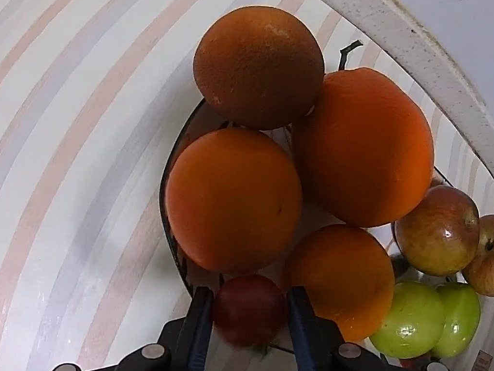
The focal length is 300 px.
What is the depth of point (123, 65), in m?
0.148
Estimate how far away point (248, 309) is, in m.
0.114
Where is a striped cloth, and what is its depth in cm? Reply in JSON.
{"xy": [3, 130], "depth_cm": 12.3}
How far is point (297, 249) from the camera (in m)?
0.143
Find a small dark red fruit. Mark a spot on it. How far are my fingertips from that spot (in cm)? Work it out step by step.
Where the fingertips would meet: at (246, 294), depth: about 13.1 cm
Small dark red fruit: at (249, 309), depth: about 11.3 cm
Forward = object depth - fingertip depth = 11.3 - 13.1 = -1.8 cm
Right of the fingertips: about 0.1 cm
Down from the fingertips: about 0.2 cm
Straight-line distance = sqrt(forward^2 + right^2 + down^2) = sqrt((-1.8)^2 + 0.1^2 + 0.2^2) = 1.8 cm
